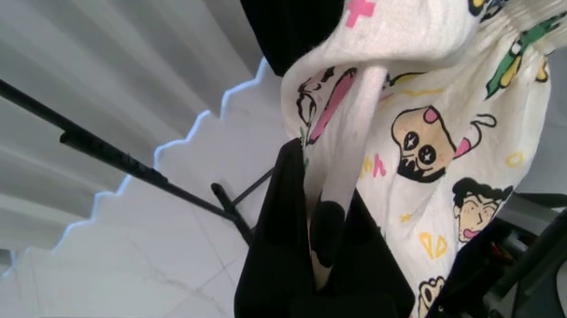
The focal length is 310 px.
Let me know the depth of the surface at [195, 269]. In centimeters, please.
about 117.0 cm
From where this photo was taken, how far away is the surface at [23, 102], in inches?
about 18.2 in
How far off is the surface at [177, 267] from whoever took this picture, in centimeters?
about 118.8 cm
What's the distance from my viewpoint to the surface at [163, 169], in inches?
about 54.1 in
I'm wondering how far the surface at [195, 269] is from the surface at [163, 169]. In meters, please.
about 0.476 m
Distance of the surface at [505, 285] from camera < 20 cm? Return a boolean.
false
